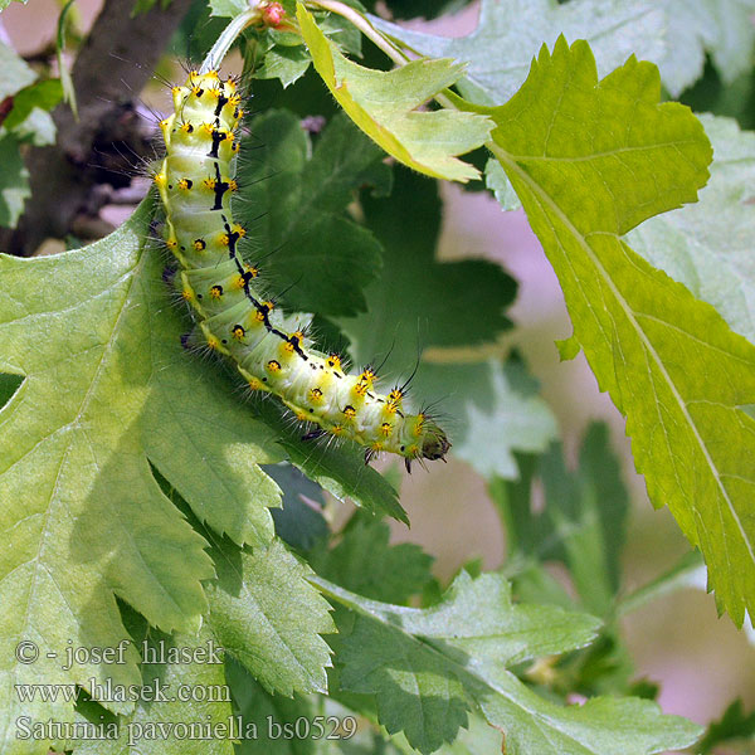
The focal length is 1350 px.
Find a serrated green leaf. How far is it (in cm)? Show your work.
Location: (476, 675)
Opposite edges: (340, 629), (691, 739)
Size in the image = √((691 − 340)² + (739 − 629)²) = 368 px
True size ≈ 3.7 cm
Distance = focal length × true size / size in the image = 1350 × 3.7 / 368 = 13.6 cm
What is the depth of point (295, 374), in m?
0.133
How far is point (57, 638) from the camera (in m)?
0.113
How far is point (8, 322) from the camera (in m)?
0.118
